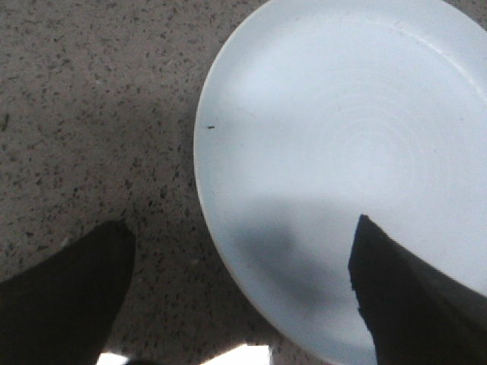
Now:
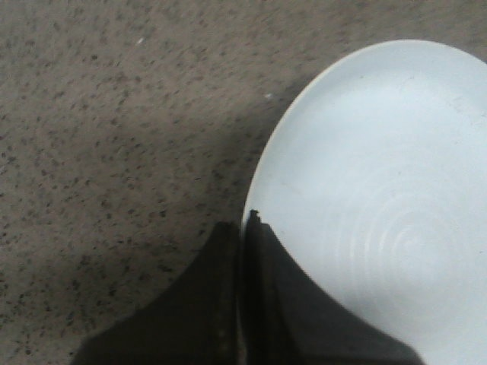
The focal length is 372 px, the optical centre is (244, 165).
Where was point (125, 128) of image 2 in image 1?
[173, 45]
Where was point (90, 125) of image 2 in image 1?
[140, 39]
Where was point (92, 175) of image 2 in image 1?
[141, 85]
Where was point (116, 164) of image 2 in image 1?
[163, 77]
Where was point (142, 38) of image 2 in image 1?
out of view
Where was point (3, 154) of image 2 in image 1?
[58, 58]
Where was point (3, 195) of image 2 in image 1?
[58, 94]
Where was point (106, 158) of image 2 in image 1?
[154, 71]
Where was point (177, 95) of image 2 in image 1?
[222, 18]
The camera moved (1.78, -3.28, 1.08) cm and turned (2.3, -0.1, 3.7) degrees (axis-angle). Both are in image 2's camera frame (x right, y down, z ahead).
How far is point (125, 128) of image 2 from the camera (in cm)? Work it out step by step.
In image 1: (173, 45)
Lens distortion: small
Corrected for the turn = (173, 45) rotated by (-2.3, 0.1, -3.7) degrees = (167, 66)
Shift in y = 66 - 128 = -62 px
Pixels from centre = 66 - 165 = -99 px
Depth = (focal length · move down - pixels from centre · move ahead) / shift = (372 · (-3.28) - (-99) · 1.08) / (-62) = (-1220.16 - (-106.92)) / (-62) = -1113.24 / (-62) = 18.0 cm
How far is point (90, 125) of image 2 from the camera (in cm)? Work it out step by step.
In image 1: (140, 39)
Lens distortion: small
Corrected for the turn = (140, 39) rotated by (-2.3, 0.1, -3.7) degrees = (135, 62)
Shift in y = 62 - 125 = -63 px
Pixels from centre = 62 - 165 = -103 px
Depth = (focal length · move down - pixels from centre · move ahead) / shift = (372 · (-3.28) - (-103) · 1.08) / (-63) = (-1220.16 - (-111.24)) / (-63) = -1108.92 / (-63) = 17.6 cm
